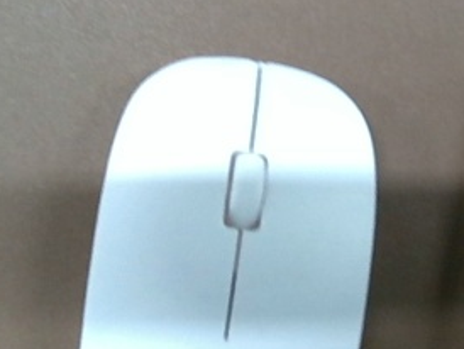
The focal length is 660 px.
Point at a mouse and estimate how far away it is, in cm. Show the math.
Location: (232, 246)
Edge pixels: (87, 282), (363, 322)
Apparent size = √((363 - 87)² + (322 - 282)²) = 279 px
Actual size ≈ 6.1 cm
Depth = focal length × actual size / apparent size = 660 × 6.1 / 279 = 14.4 cm
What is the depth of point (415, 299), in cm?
16.5
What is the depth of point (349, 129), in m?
0.142
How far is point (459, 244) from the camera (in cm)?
16.4
